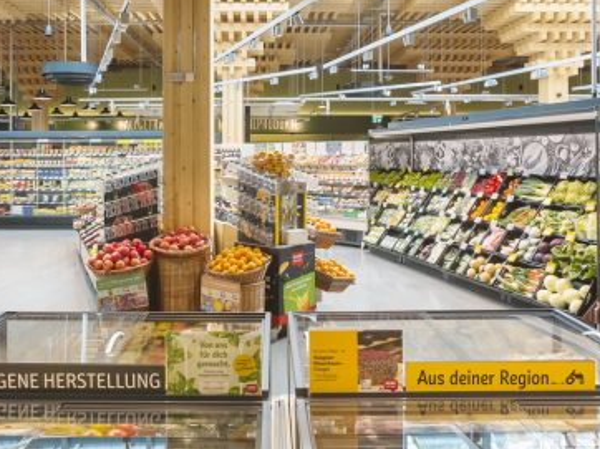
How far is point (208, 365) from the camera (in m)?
2.40
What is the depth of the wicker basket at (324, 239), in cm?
749.6
